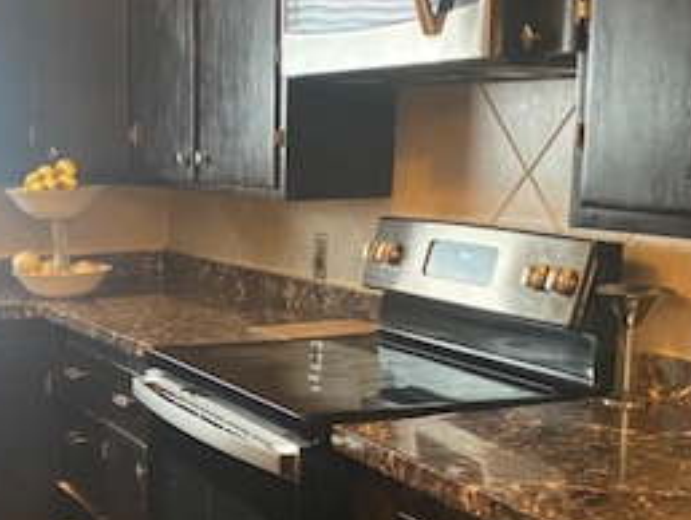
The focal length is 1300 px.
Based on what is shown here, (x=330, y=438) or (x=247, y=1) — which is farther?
(x=247, y=1)

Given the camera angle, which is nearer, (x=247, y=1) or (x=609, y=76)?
(x=609, y=76)

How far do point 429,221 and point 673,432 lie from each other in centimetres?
86

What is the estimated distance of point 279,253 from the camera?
11.8 feet

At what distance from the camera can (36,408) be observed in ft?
11.7

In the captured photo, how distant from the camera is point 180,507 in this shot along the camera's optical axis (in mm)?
2572

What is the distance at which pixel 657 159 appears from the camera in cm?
187

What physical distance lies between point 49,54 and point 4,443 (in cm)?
113

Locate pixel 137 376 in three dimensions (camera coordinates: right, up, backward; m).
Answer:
(-0.47, -0.26, -2.93)

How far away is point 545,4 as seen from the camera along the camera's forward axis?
211 cm

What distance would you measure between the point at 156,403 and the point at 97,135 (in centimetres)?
143

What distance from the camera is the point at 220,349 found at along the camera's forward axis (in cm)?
274

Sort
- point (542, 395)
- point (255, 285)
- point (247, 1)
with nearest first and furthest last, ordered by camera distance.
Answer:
point (542, 395), point (247, 1), point (255, 285)

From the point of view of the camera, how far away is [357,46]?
2495mm

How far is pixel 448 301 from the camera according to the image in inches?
105

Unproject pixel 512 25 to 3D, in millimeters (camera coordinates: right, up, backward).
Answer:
(257, 364, -2138)

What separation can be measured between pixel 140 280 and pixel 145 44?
33.7 inches

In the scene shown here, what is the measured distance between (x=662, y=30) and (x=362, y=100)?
128 centimetres

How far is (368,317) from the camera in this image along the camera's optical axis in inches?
126

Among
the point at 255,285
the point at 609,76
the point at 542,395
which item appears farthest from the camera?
the point at 255,285

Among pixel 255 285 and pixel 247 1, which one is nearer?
pixel 247 1

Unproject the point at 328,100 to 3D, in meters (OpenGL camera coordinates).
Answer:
(-0.04, 0.36, -3.01)

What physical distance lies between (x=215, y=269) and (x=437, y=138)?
3.80ft
